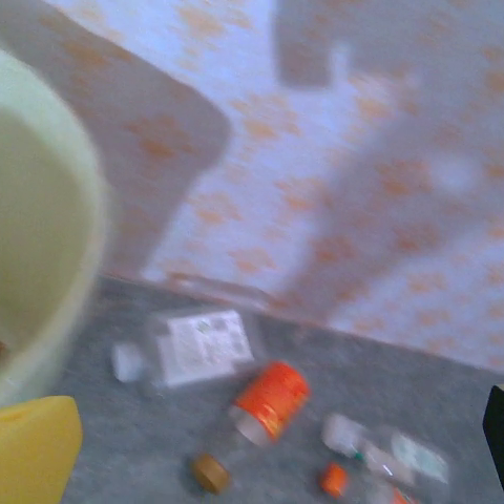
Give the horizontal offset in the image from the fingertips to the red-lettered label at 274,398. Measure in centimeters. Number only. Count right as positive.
-0.6
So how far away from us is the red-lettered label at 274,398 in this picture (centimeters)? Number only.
45.6
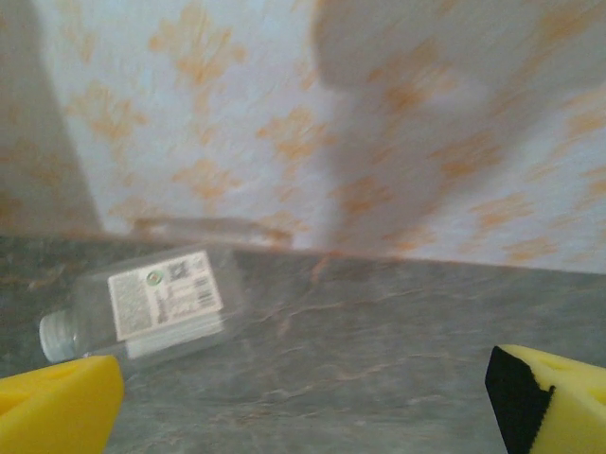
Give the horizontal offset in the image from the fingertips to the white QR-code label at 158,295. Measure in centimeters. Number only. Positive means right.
-12.3
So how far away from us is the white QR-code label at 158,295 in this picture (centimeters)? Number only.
31.6
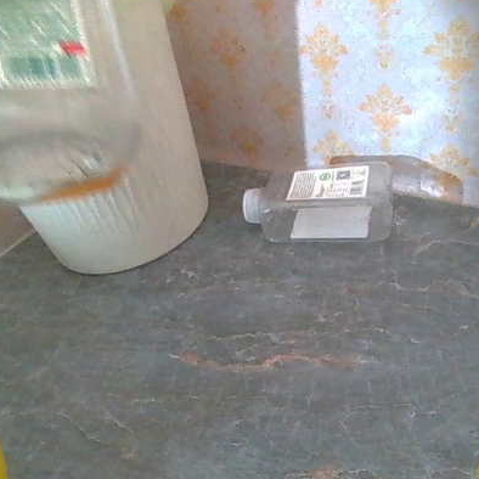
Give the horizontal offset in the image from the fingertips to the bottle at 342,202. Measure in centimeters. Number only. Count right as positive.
10.4
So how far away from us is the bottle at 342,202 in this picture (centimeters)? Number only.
49.1
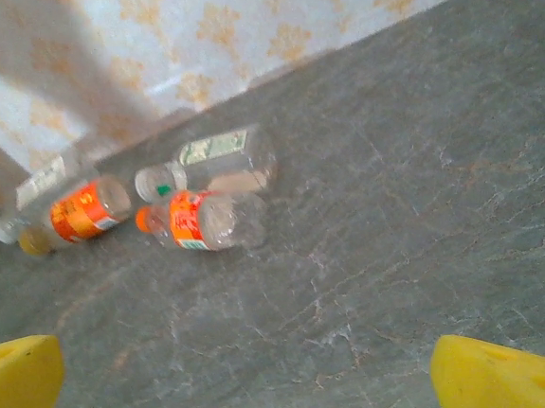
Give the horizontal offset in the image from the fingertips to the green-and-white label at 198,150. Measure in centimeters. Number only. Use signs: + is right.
-5.0
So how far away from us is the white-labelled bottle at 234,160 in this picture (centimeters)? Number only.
36.1
